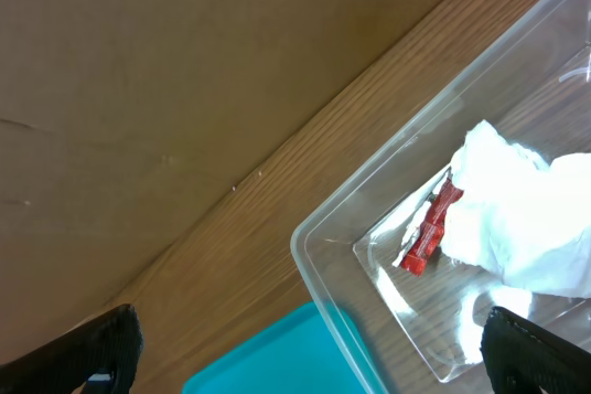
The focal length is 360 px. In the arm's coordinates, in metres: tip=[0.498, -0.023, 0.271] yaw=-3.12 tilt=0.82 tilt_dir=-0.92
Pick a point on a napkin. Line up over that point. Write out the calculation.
Napkin: pixel (544, 234)
Going straight down, the gripper lands at: (476, 285)
Gap right in the image: about 0.057 m
Gap up in the image: about 0.041 m
Image right, in the arm's axes = (cos(yaw), sin(yaw)) = (cos(-3.12), sin(-3.12)) = (-1.000, -0.022)
Image up, in the arm's axes = (-sin(yaw), cos(yaw)) = (0.022, -1.000)
Move = gap right * image right + gap up * image up = 0.057 * (-1.000, -0.022) + 0.041 * (0.022, -1.000) = (-0.056, -0.042) m
Target = tip + move = (0.498, -0.023) + (-0.056, -0.042) = (0.442, -0.065) m
Distance to move = sqrt((-0.056)^2 + (-0.042)^2) = 0.070 m
Lined up already (within 0.02 m)? 0.070 >= 0.02, so no
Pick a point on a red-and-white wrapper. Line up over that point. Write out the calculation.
Red-and-white wrapper: pixel (428, 223)
Going straight down, the gripper lands at: (476, 285)
Gap right in the image: about -0.031 m
Gap up in the image: about 0.056 m
Image right, in the arm's axes = (cos(yaw), sin(yaw)) = (cos(-3.12), sin(-3.12)) = (-1.000, -0.022)
Image up, in the arm's axes = (-sin(yaw), cos(yaw)) = (0.022, -1.000)
Move = gap right * image right + gap up * image up = -0.031 * (-1.000, -0.022) + 0.056 * (0.022, -1.000) = (0.032, -0.055) m
Target = tip + move = (0.498, -0.023) + (0.032, -0.055) = (0.530, -0.078) m
Distance to move = sqrt(0.032^2 + (-0.055)^2) = 0.064 m
Lined up already (within 0.02 m)? 0.064 >= 0.02, so no
